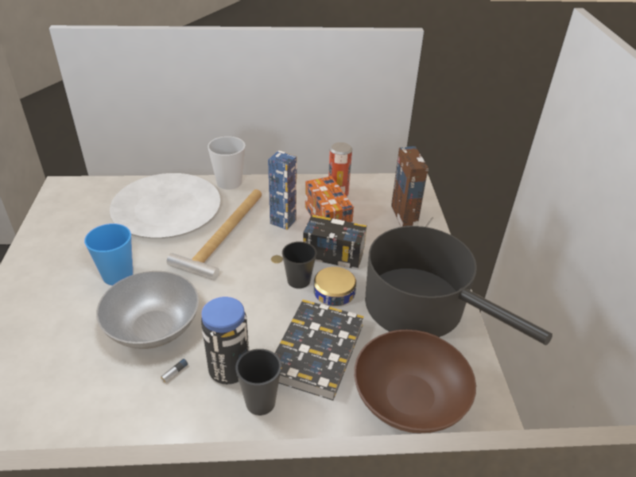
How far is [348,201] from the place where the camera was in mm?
1267

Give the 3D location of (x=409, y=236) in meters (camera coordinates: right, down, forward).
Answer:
(0.185, -0.004, 1.158)

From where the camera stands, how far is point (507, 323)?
3.096 ft

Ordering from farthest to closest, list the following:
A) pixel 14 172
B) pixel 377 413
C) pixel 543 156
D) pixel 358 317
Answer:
pixel 14 172 > pixel 543 156 > pixel 358 317 > pixel 377 413

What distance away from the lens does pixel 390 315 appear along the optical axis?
1052 mm

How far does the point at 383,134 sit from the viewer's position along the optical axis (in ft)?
5.777

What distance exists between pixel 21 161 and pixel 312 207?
1869 millimetres

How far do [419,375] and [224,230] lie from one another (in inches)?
20.82

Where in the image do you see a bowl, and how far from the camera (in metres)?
[148,309], 1.099 metres

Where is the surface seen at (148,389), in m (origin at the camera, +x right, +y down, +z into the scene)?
(-0.285, 0.255, 0.966)

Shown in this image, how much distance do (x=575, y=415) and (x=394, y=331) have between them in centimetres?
57.1

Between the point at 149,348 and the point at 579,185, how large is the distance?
95.2 centimetres

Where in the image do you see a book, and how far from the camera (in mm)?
[318,348], 1014 mm

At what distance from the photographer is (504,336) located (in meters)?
1.690

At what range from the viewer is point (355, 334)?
3.418ft

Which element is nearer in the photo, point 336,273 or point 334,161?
point 336,273

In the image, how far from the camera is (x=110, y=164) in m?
1.767

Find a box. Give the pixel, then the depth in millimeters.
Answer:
(282, 189), 1239 millimeters

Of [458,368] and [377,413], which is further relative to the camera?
[458,368]

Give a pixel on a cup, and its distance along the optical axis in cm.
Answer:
(114, 259), 110.0 cm

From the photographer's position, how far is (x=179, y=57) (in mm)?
1567
